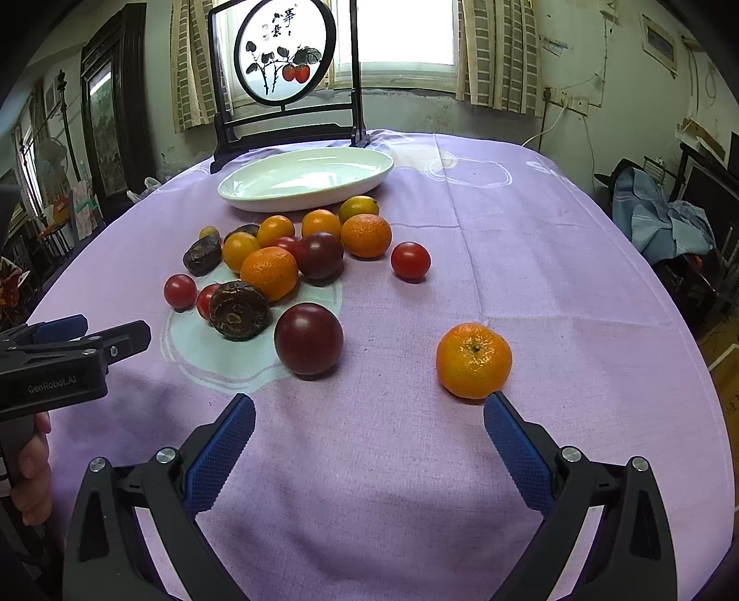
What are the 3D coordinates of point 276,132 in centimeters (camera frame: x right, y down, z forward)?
(-21.8, -42.0, 53.5)

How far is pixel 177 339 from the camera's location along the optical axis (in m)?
0.186

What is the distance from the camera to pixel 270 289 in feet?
0.640

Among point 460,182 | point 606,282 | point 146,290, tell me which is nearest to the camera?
point 606,282

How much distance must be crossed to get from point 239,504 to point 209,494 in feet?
0.208

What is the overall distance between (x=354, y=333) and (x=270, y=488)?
0.360 feet

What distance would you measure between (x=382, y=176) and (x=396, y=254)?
0.162 metres

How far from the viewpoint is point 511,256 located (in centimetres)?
24.4

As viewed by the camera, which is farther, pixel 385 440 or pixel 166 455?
pixel 385 440

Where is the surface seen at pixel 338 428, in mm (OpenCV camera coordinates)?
(-17, 59, 140)

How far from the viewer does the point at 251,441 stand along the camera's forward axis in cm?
13.3

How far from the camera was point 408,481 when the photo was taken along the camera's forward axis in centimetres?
11.9

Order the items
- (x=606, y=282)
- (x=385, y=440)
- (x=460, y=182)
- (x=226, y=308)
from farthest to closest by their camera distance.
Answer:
1. (x=460, y=182)
2. (x=606, y=282)
3. (x=226, y=308)
4. (x=385, y=440)

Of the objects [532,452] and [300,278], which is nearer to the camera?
[532,452]

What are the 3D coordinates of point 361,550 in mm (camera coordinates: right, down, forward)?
(-4, 105, 95)

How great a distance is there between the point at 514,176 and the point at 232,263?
44.2 centimetres

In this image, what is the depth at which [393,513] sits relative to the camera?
10.8 cm

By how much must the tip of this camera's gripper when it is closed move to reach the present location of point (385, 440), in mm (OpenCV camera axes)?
(7, 27, 6)

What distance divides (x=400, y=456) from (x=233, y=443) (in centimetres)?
8.1

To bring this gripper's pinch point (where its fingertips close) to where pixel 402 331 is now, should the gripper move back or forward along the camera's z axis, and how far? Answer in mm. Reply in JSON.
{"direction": "forward", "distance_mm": 58}

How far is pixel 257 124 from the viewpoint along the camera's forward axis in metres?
1.038

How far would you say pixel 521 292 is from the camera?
207 millimetres

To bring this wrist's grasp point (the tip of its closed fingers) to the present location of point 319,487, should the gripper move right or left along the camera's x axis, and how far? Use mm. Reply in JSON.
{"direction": "left", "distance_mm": 26}

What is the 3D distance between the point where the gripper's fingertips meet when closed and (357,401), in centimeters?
2.7

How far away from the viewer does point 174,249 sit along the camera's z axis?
0.285 meters

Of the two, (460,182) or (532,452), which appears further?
(460,182)

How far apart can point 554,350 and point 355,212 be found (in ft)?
0.688
